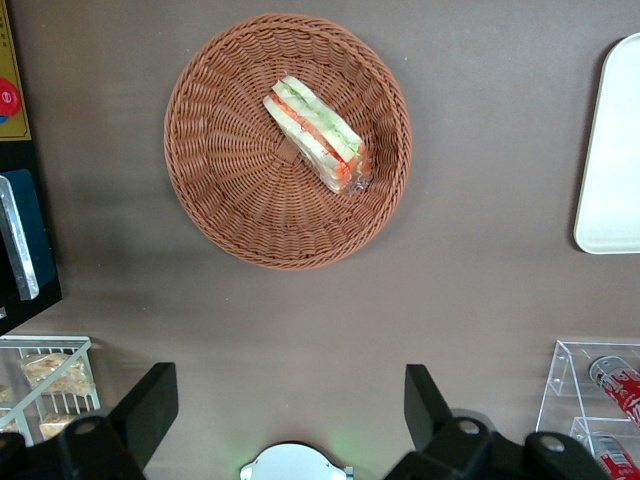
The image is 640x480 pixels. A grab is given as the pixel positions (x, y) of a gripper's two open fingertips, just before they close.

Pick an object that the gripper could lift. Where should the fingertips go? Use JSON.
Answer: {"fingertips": [[298, 165], [361, 111]]}

